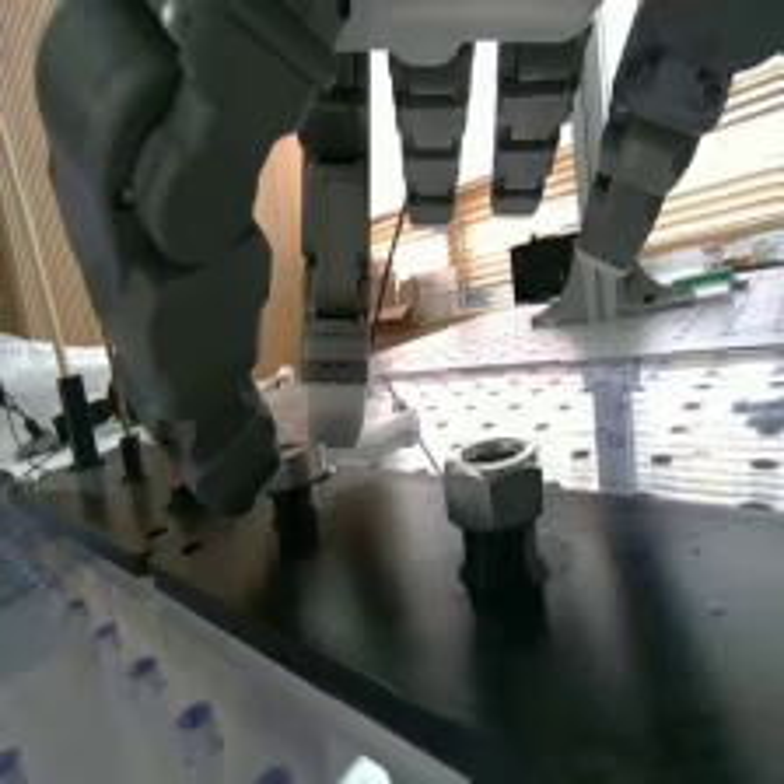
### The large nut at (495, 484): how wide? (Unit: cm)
~1.8 cm

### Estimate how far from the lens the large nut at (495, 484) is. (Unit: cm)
~8.6 cm

